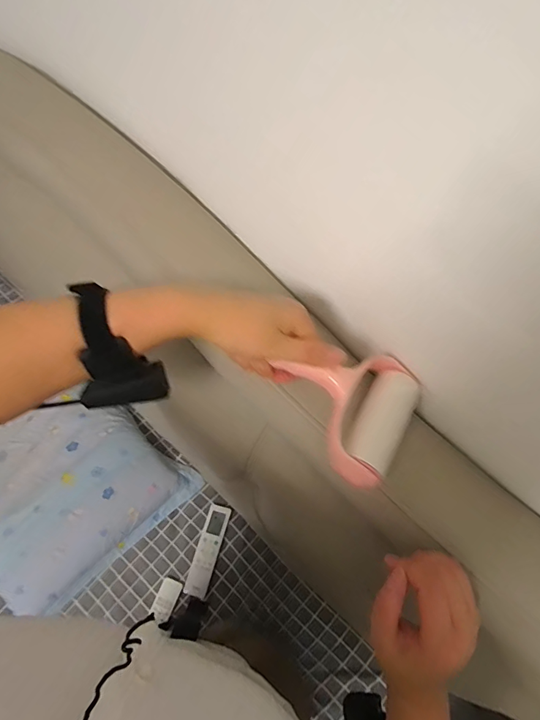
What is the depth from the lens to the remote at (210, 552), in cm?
101.4
